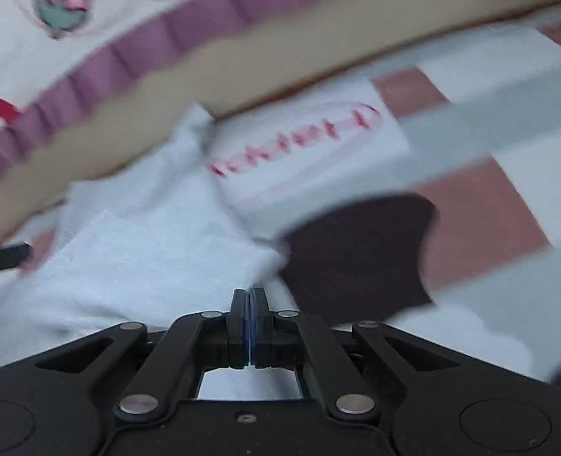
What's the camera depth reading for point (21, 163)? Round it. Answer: 14 inches.
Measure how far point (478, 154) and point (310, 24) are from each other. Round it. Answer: 7 inches.
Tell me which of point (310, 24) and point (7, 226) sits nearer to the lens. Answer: Point (310, 24).
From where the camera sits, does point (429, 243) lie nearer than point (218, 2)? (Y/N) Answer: Y.
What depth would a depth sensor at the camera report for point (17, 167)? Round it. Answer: 14 inches.
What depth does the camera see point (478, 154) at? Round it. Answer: 8 inches.
